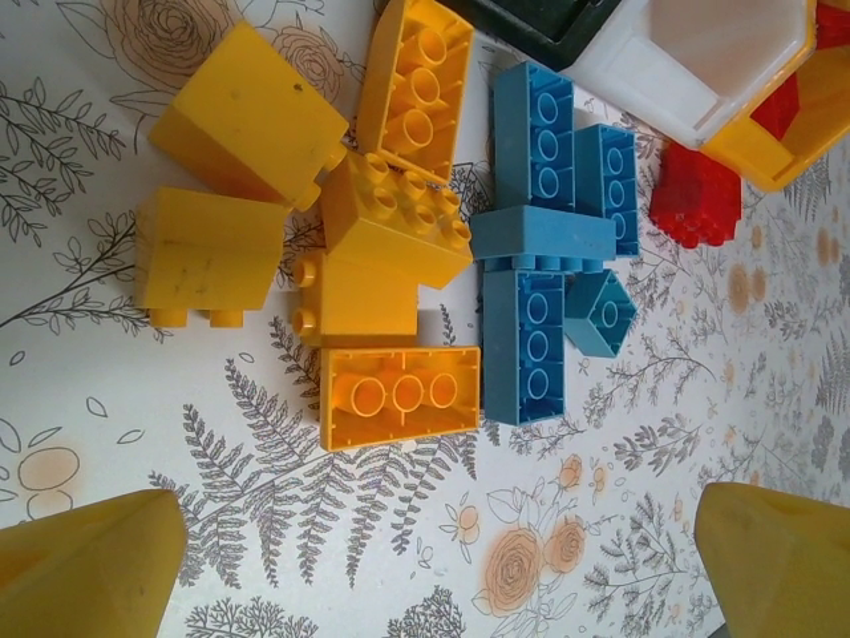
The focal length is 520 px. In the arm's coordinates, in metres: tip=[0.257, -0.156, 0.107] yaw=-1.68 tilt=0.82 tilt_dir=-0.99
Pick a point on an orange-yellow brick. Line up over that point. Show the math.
Orange-yellow brick: at (249, 125)
Where the gripper would land: (253, 435)
Offset right in the picture ~ -0.014 m
Offset up in the picture ~ 0.087 m
Picture right, in the arm's axes = (cos(yaw), sin(yaw)) = (cos(-1.68), sin(-1.68)) = (-0.109, -0.994)
Picture up, in the arm's axes = (-sin(yaw), cos(yaw)) = (0.994, -0.109)
Move = offset right * picture right + offset up * picture up = -0.014 * (-0.109, -0.994) + 0.087 * (0.994, -0.109) = (0.088, 0.004) m
New position = tip + move = (0.257, -0.156) + (0.088, 0.004) = (0.345, -0.152) m
Distance to move = sqrt(0.088**2 + 0.004**2) = 0.088 m
Lined up to begin with (within 0.02 m)? 0.088 >= 0.02, so no
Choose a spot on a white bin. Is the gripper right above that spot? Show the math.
White bin: at (683, 40)
Where the gripper would land: (253, 435)
Offset right in the picture ~ 0.239 m
Offset up in the picture ~ 0.200 m
Picture right, in the arm's axes = (cos(yaw), sin(yaw)) = (cos(-1.68), sin(-1.68)) = (-0.109, -0.994)
Picture up, in the arm's axes = (-sin(yaw), cos(yaw)) = (0.994, -0.109)
Move = offset right * picture right + offset up * picture up = 0.239 * (-0.109, -0.994) + 0.200 * (0.994, -0.109) = (0.173, -0.259) m
New position = tip + move = (0.257, -0.156) + (0.173, -0.259) = (0.430, -0.415) m
Distance to move = sqrt(0.173**2 + (-0.259)**2) = 0.311 m
Lined up (within 0.02 m)? 0.311 >= 0.02, so no
